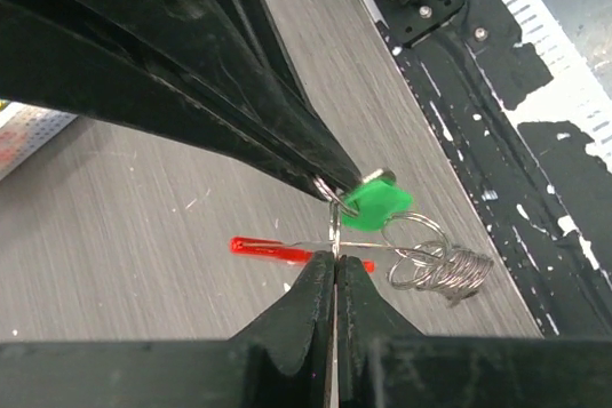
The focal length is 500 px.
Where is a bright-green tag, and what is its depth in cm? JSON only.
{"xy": [378, 205], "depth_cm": 16.3}
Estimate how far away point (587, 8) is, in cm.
39.0
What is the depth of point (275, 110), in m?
0.126
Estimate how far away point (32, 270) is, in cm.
64.5
